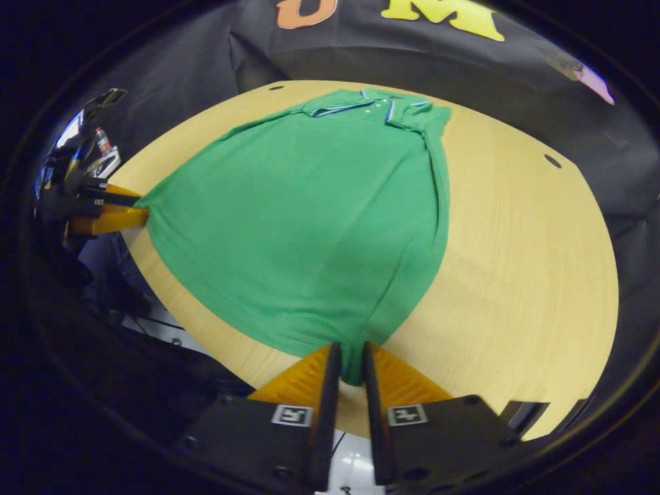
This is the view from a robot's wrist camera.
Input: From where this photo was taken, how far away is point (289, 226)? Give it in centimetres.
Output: 20 centimetres.
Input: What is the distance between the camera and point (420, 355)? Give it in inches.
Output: 5 inches.
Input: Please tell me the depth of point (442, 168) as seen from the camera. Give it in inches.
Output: 9 inches.
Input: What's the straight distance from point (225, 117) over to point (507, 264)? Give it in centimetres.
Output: 63 centimetres.
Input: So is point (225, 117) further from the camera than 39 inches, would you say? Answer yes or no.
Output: No.
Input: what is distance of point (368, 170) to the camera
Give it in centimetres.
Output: 23 centimetres.
